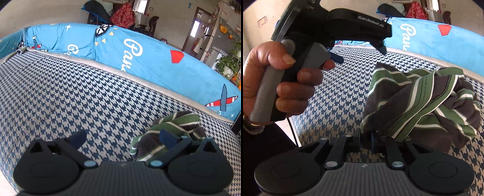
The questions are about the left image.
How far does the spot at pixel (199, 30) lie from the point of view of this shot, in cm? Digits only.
266.8
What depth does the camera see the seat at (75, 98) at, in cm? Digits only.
32.2
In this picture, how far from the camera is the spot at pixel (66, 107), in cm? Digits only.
29.4
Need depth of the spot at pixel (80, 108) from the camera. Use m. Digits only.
0.302
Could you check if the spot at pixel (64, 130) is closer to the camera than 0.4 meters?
yes
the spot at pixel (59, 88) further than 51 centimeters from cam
no
